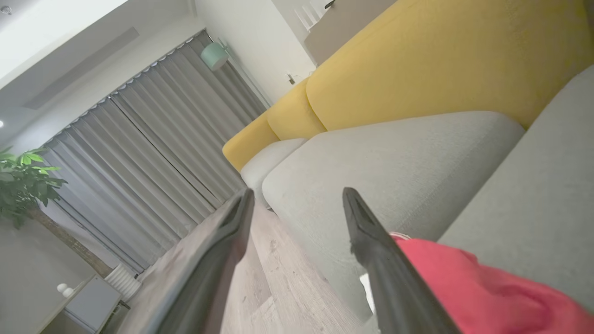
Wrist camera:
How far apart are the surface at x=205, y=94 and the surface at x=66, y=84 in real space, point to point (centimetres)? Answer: Somewhere around 159.5 centimetres.
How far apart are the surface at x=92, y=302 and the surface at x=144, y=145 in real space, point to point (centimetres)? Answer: Somewhere around 189.4 centimetres.
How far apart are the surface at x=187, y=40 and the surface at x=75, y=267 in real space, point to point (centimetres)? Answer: Somewhere around 301.5 centimetres.
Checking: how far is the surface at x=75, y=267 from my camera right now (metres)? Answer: Looks like 2.325 metres.
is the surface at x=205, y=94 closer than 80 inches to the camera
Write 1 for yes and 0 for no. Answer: 0
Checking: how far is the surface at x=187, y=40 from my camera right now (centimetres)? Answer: Roughly 295.6 centimetres from the viewpoint.
